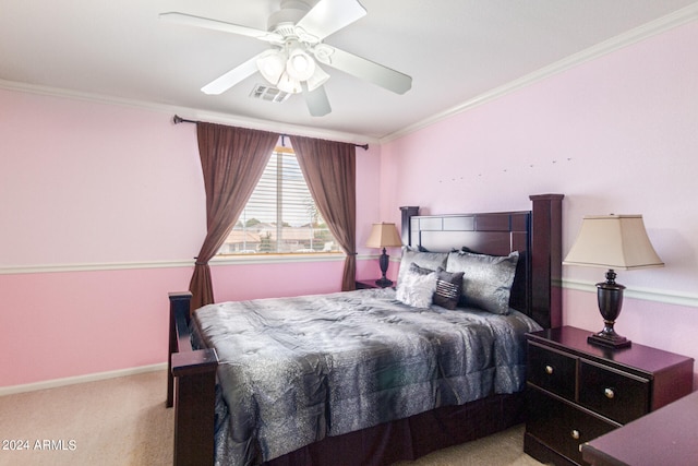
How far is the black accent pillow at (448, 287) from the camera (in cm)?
286.5
